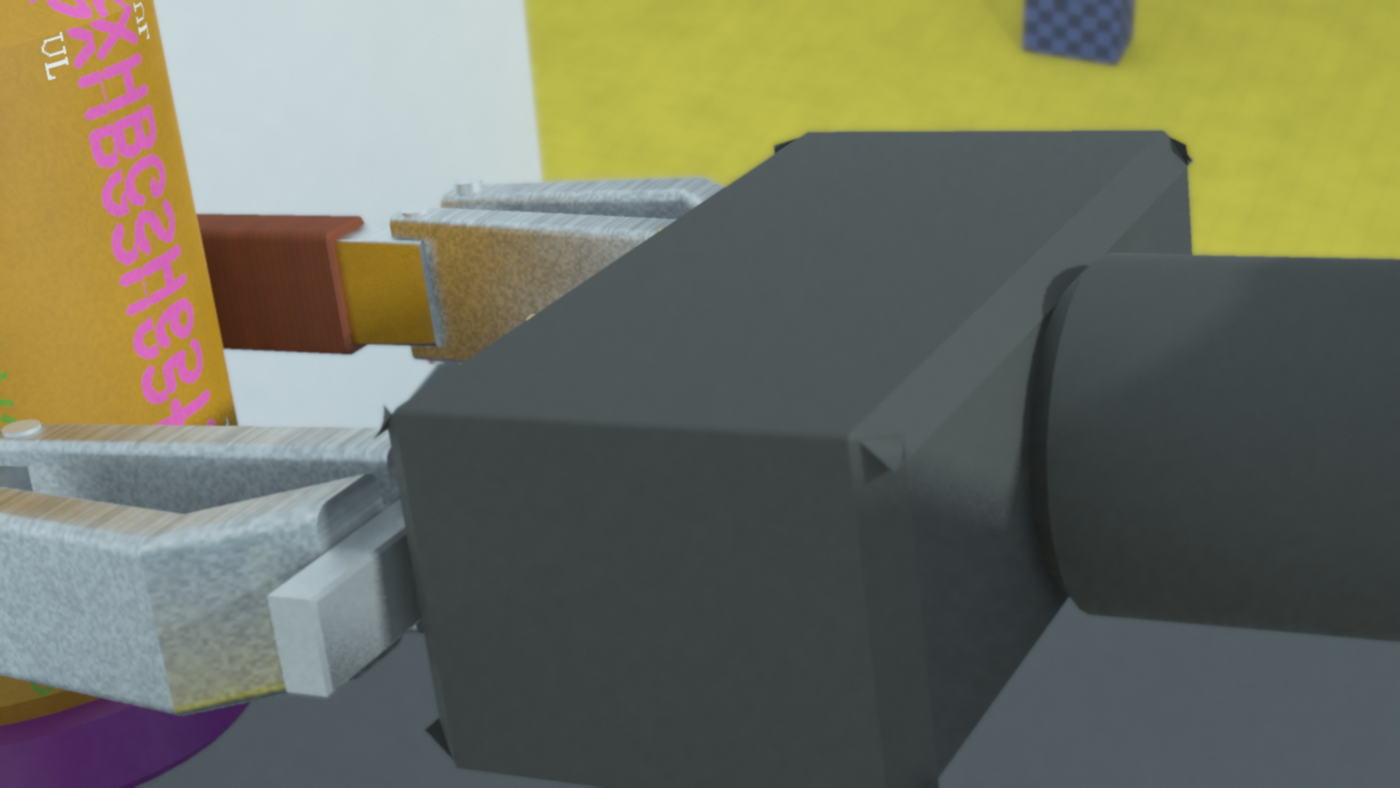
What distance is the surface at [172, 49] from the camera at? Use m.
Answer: approx. 0.537 metres
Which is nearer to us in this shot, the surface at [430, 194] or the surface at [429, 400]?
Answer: the surface at [429, 400]
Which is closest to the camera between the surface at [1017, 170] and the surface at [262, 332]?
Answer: the surface at [1017, 170]
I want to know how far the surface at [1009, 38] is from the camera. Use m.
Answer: approx. 2.599 metres
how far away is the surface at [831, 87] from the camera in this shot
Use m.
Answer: approx. 2.536 metres
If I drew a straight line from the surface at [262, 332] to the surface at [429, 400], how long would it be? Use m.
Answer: approx. 0.129 metres
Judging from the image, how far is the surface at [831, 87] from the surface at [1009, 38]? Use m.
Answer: approx. 0.213 metres
